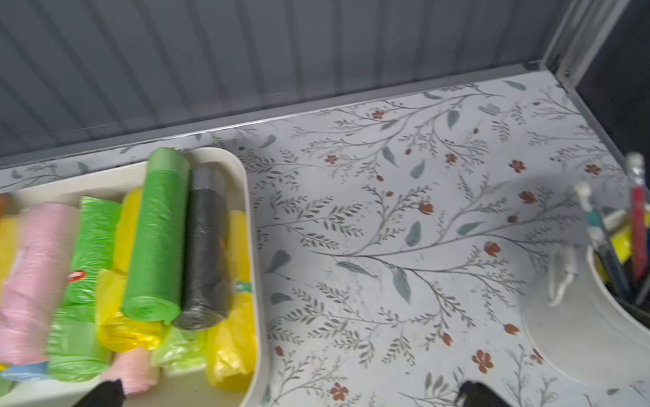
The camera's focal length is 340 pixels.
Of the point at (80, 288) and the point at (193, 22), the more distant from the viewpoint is the point at (193, 22).
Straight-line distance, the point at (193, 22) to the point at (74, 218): 24.8 centimeters.
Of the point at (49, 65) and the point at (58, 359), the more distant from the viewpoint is the point at (49, 65).
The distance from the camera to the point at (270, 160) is 45.2 centimeters.
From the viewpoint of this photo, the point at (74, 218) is 31.7 centimeters away.
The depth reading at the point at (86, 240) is 30.0 centimeters.
